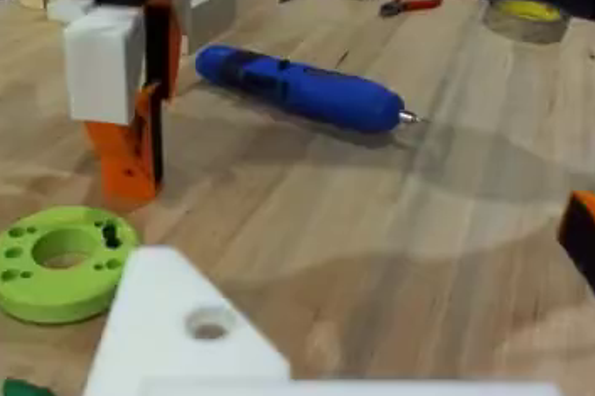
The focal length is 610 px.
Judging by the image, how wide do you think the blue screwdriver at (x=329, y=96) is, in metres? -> Just about 0.044 m.
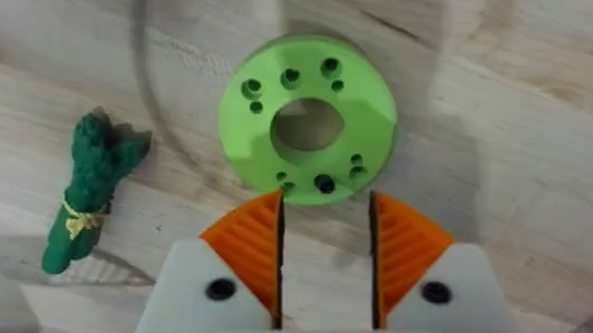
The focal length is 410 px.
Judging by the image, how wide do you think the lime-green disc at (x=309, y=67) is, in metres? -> Just about 0.086 m.
